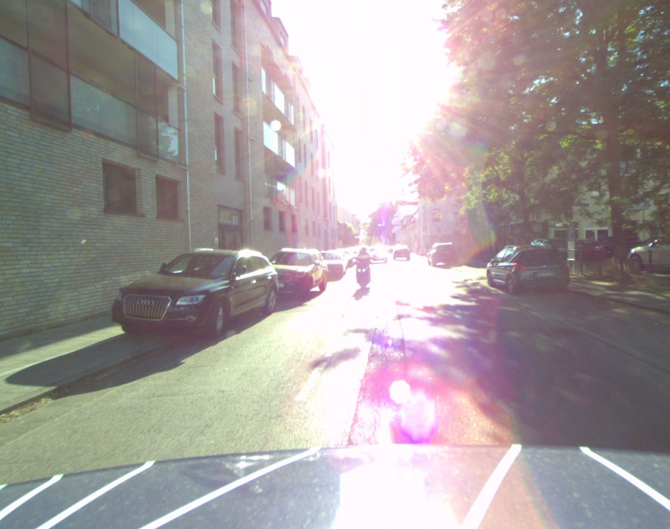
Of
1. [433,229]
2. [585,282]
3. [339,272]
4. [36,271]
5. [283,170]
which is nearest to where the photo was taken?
[36,271]

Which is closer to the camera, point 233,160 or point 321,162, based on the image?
point 233,160

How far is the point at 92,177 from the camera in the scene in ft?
31.8

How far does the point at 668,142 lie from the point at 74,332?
15.0 metres

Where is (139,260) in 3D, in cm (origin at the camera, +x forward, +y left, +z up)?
(1124, 508, 12)

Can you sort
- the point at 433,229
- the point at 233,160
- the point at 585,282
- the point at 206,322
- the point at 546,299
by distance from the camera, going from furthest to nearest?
the point at 433,229 → the point at 233,160 → the point at 585,282 → the point at 546,299 → the point at 206,322

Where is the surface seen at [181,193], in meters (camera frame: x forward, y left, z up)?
(13.30, 4.80, 2.29)

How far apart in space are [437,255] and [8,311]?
25085 millimetres

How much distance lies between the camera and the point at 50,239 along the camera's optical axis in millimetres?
8640

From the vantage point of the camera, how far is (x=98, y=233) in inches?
391

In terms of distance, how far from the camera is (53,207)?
8.75 m

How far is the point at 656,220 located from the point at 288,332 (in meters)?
9.24

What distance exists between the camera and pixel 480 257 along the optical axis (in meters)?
31.2

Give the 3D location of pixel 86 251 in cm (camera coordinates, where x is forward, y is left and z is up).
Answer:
(951, 539, 31)

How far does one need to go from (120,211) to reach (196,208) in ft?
10.8

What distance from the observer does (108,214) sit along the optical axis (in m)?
10.5

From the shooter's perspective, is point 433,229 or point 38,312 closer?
point 38,312

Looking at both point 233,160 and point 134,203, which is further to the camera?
point 233,160

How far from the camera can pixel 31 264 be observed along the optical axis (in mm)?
8269

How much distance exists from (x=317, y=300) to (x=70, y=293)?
22.3 feet

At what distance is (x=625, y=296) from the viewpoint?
8.97m

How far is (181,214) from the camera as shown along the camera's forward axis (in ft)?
43.6

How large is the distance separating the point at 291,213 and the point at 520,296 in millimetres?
17459
